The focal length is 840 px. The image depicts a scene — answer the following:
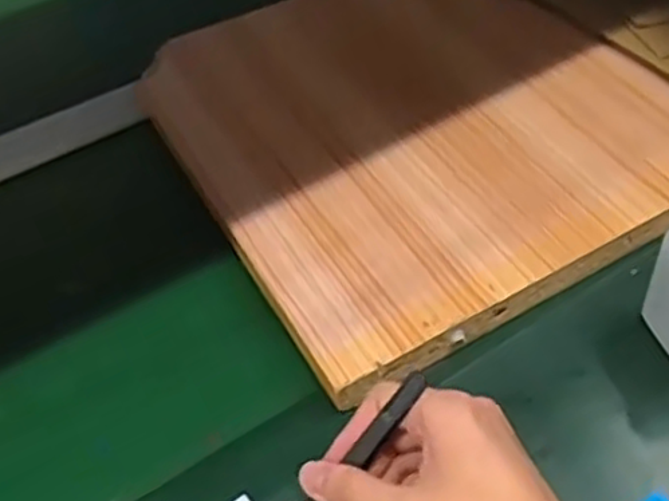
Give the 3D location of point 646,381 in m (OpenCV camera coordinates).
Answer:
(0.179, 0.075, 0.468)

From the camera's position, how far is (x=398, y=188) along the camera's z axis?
55.4 cm

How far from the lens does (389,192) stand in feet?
1.81

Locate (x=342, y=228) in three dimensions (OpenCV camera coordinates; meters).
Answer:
(0.006, -0.014, 0.536)

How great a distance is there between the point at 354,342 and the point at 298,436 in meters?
0.06

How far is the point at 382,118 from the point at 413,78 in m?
0.06

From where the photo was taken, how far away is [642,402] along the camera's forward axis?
0.46 m

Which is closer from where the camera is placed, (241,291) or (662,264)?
(662,264)

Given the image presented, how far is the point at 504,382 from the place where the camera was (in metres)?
0.48

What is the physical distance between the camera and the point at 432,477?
1.204 ft

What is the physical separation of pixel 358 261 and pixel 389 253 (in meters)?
0.02

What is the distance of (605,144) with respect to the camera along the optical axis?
0.56 metres

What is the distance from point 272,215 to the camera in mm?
549

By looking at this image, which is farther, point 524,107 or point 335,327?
point 524,107

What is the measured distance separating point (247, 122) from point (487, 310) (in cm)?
24.0

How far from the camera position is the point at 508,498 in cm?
35.4

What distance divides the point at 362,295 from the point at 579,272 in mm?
135

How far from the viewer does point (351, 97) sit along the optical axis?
623 millimetres

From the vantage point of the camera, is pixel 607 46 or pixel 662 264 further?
pixel 607 46

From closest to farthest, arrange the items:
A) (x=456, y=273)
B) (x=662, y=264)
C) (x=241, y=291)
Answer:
(x=662, y=264)
(x=456, y=273)
(x=241, y=291)

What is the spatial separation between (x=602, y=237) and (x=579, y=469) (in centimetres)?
14.5

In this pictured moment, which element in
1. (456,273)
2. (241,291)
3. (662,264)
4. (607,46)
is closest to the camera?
(662,264)

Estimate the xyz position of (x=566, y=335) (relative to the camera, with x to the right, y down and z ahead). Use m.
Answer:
(0.139, 0.051, 0.495)
